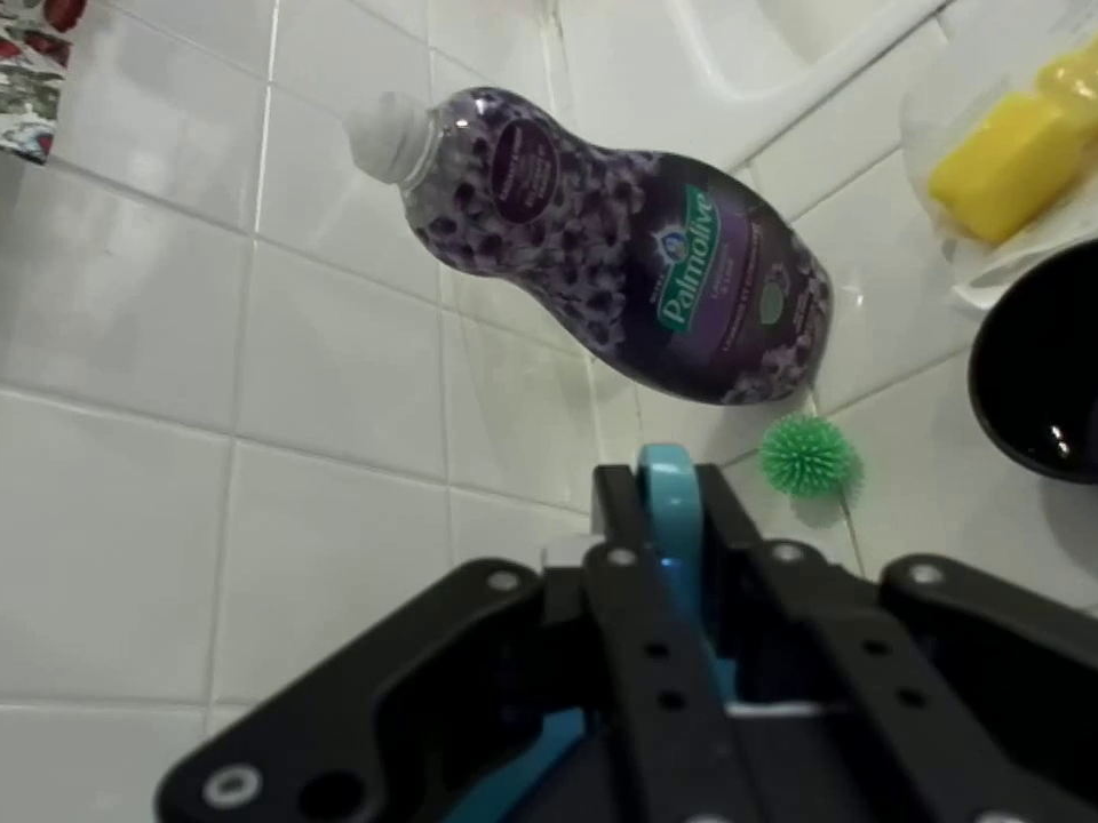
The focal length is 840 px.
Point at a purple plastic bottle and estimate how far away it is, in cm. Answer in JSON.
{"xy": [646, 247], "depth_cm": 33.9}
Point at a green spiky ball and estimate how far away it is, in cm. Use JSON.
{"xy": [809, 458], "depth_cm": 36.7}
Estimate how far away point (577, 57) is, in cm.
64.3
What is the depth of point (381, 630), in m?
0.109
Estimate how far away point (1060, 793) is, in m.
0.074
